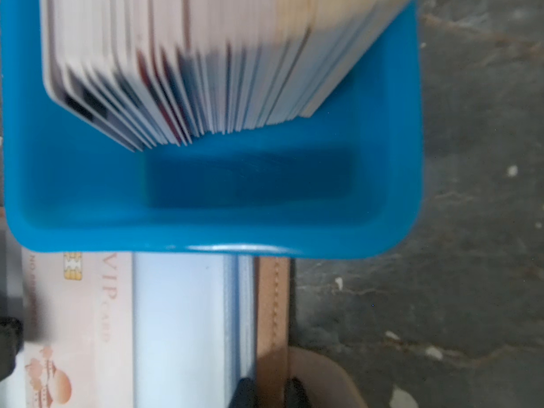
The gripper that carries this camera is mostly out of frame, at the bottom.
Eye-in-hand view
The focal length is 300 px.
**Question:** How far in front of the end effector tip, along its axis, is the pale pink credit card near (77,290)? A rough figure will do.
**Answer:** The remaining forward travel before the fingers are even with the pale pink credit card near (77,290) is 3 cm.

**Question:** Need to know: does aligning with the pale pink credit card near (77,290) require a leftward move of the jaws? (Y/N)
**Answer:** Y

